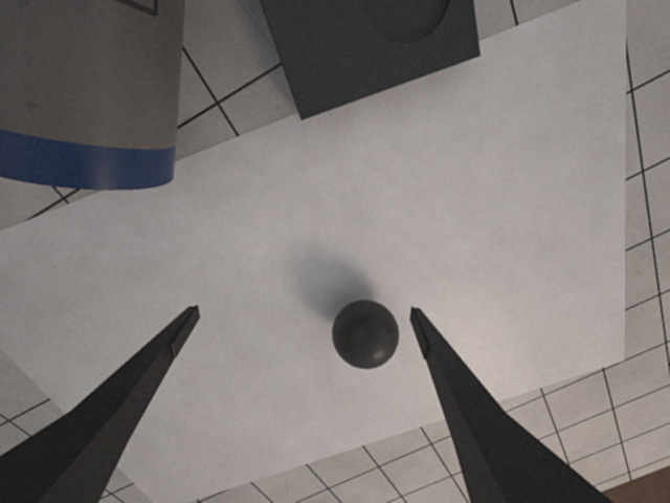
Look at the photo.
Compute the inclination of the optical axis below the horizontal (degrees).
~67°

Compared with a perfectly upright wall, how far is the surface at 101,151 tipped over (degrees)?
~53°

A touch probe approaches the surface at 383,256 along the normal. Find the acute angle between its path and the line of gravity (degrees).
~0°

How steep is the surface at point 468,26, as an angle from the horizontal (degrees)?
~0°

